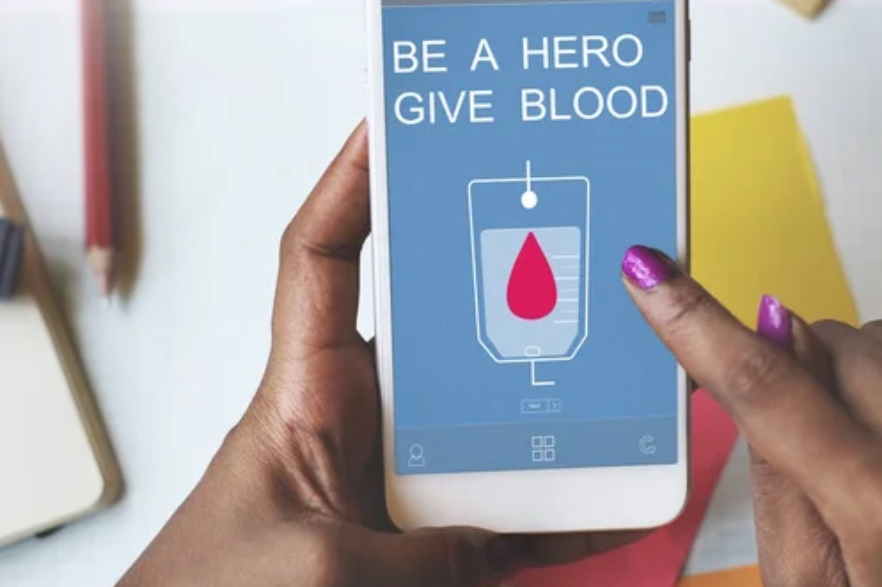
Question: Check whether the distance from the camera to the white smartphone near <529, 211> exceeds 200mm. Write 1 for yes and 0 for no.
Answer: 1

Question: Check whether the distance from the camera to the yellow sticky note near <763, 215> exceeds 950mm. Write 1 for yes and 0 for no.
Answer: 0

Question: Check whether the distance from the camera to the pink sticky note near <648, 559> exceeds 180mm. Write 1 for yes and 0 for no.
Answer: 1

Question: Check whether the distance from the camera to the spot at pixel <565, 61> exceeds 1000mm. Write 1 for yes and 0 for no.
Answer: 0

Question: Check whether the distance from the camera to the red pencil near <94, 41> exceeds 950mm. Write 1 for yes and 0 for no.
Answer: 0

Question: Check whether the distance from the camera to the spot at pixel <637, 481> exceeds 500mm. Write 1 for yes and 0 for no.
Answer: 0

